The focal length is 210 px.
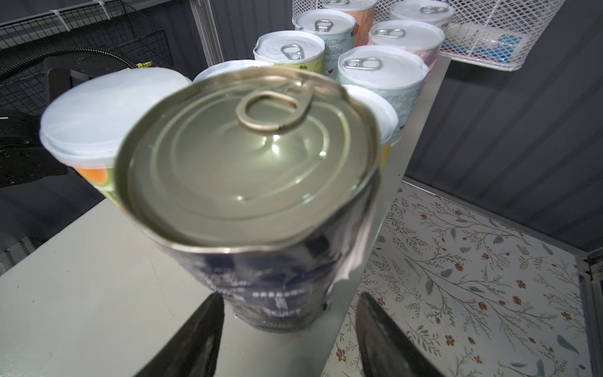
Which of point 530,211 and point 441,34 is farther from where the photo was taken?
point 530,211

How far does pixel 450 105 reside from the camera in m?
0.47

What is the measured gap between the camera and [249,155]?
6.0 centimetres

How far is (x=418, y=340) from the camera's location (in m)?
0.40

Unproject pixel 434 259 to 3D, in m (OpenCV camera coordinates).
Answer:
(0.333, 0.164, 0.488)

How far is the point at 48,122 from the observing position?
3.99 inches

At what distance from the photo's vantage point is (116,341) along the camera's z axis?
121mm

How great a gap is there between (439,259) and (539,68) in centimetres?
38.1

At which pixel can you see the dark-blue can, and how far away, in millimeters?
[248,169], 58 millimeters

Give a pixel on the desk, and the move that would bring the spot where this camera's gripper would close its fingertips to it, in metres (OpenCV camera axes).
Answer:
[97,278], offset (-0.129, 0.009, 0.048)

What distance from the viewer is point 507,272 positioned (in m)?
0.47

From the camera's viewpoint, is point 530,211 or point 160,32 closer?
point 160,32

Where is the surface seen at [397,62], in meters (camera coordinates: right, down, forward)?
(0.095, -0.101, 0.187)

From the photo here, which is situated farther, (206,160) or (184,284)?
(184,284)

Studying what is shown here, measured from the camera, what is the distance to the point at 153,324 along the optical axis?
125 millimetres

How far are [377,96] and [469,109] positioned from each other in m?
0.46

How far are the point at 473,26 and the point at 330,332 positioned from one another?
40.8 cm

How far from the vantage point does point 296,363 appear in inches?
4.36

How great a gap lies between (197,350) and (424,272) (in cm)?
53.8
